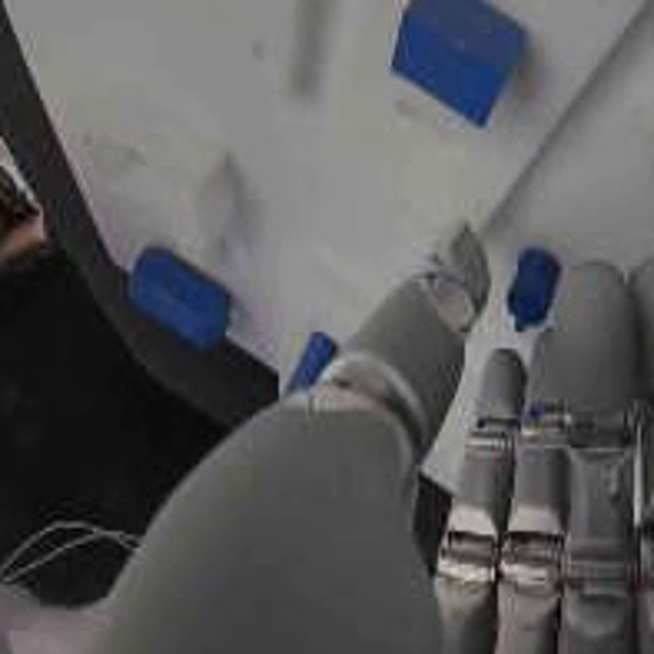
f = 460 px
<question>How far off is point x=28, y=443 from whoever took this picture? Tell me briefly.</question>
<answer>Estimated at 52.6 inches.</answer>
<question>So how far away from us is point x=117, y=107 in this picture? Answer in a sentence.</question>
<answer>Point x=117, y=107 sits about 6.9 inches away.</answer>
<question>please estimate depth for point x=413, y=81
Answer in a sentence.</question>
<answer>Its depth is about 3.4 inches.</answer>
